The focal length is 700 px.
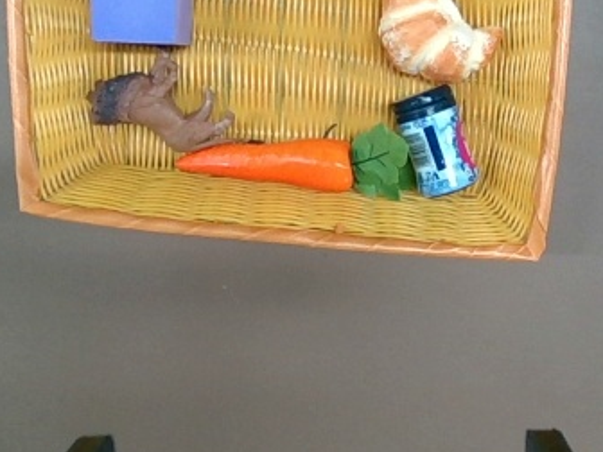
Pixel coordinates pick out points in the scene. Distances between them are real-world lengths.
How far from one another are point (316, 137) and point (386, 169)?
7.2 cm

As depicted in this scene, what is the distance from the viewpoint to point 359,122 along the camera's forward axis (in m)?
0.557

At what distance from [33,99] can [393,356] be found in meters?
0.350

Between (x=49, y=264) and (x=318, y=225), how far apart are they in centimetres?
24.3

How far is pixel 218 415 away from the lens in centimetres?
62.4

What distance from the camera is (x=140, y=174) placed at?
0.571 meters

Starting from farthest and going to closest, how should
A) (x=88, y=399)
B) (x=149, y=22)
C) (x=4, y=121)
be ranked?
(x=88, y=399), (x=4, y=121), (x=149, y=22)

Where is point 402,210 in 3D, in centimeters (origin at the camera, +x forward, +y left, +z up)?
(53.7, -8.0, 1.2)

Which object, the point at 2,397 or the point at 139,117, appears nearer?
the point at 139,117

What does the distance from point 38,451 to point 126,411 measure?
8.9 cm

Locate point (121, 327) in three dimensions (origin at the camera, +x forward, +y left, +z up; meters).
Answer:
(0.616, 0.152, -0.086)

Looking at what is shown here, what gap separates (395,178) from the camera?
52.0 cm

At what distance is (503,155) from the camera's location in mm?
535

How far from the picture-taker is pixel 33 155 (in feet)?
1.736

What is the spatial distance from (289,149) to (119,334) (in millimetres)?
224

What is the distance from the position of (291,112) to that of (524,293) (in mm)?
246

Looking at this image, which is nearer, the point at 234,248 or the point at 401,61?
the point at 401,61

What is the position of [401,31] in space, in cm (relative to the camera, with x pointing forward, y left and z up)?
(49.8, -7.3, 14.3)

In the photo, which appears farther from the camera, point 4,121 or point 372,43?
point 4,121

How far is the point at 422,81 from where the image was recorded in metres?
0.543

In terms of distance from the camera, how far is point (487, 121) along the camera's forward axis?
0.541 m

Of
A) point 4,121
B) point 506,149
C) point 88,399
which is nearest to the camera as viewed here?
point 506,149

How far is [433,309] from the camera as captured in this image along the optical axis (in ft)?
1.917
